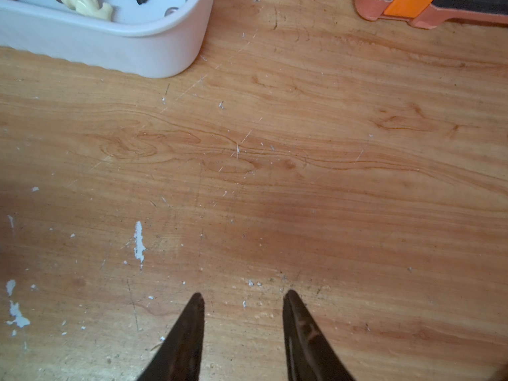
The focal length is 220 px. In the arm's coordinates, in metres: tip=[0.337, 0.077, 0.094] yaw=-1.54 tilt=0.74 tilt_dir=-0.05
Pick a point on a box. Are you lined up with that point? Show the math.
Box: at (89, 48)
Where the gripper would land if lowered vertically: (238, 276)
Gap right in the image ≈ -0.116 m
Gap up in the image ≈ 0.154 m
Image right, in the arm's axes = (cos(yaw), sin(yaw)) = (cos(-1.54), sin(-1.54)) = (0.031, -1.000)
Image up, in the arm's axes = (-sin(yaw), cos(yaw)) = (1.000, 0.031)
Move = gap right * image right + gap up * image up = -0.116 * (0.031, -1.000) + 0.154 * (1.000, 0.031) = (0.150, 0.121) m
Goal = tip + move = (0.337, 0.077) + (0.150, 0.121) = (0.487, 0.198) m
Distance to move = sqrt(0.150^2 + 0.121^2) = 0.193 m
Lined up (within 0.02 m)? 0.193 >= 0.02, so no
